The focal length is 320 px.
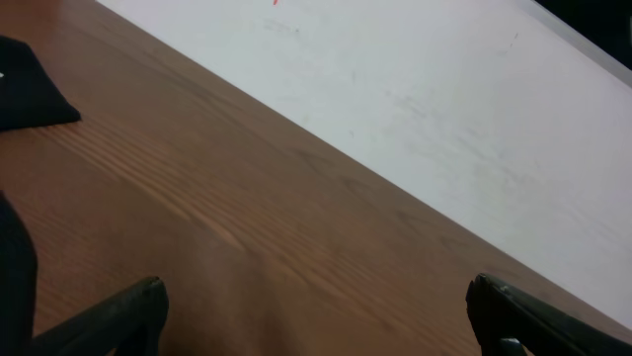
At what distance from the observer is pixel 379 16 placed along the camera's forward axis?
0.52 m

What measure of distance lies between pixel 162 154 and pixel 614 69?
0.69 meters

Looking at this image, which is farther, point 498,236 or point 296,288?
point 498,236

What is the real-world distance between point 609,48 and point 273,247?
1.978 feet

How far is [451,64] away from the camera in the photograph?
1.753 ft

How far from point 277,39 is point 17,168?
0.42 metres

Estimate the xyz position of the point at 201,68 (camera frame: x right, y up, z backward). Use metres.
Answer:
(-0.215, 0.203, -0.591)

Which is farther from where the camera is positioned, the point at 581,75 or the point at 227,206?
the point at 581,75

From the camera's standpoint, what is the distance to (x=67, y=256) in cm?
22.8

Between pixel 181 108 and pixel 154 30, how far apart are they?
238mm

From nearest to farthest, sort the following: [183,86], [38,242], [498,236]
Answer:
[38,242] < [183,86] < [498,236]

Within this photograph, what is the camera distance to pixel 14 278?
19.5 cm

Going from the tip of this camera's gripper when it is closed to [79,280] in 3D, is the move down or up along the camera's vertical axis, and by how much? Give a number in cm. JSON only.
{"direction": "down", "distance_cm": 3.7}

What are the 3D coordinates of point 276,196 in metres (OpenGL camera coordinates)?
(-0.054, -0.023, -0.412)

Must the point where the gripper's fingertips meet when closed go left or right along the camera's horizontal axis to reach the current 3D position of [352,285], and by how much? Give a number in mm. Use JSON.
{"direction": "right", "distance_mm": 39}

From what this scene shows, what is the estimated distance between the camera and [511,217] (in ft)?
2.13

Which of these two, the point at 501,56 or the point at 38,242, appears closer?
the point at 38,242

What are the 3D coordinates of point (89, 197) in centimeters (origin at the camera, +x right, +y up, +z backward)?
(-19.7, -1.6, -27.3)

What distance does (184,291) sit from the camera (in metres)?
0.25

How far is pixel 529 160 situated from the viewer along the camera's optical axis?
0.59m

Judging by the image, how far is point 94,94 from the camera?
14.89 inches

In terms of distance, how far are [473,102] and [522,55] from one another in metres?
0.10

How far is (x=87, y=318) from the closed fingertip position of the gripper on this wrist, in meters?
0.06

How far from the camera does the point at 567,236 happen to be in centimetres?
65.1

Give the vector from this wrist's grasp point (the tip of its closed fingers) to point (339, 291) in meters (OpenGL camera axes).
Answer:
(0.023, -0.086, -0.246)

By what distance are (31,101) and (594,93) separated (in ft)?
2.53

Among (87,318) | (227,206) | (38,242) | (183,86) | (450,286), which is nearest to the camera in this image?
(87,318)
